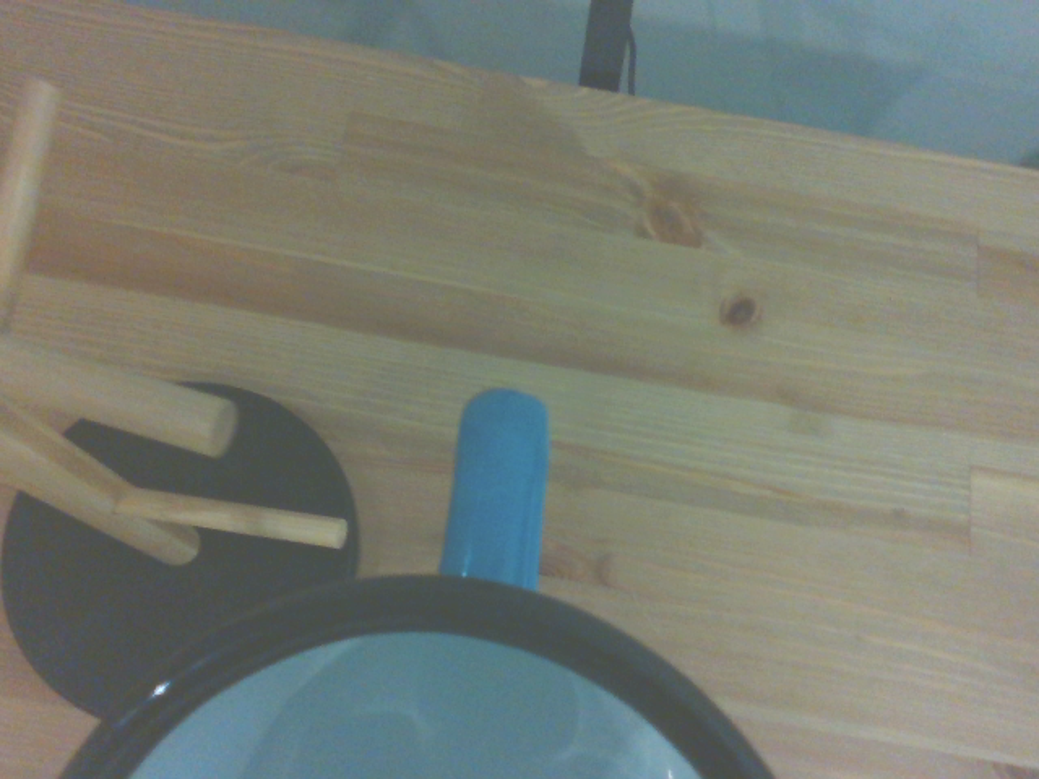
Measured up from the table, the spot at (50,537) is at 2.0 cm.
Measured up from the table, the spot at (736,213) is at 0.0 cm.
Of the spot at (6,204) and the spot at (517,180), the spot at (6,204) is higher.
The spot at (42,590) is 2.0 cm above the table.
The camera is 47.0 cm above the table.
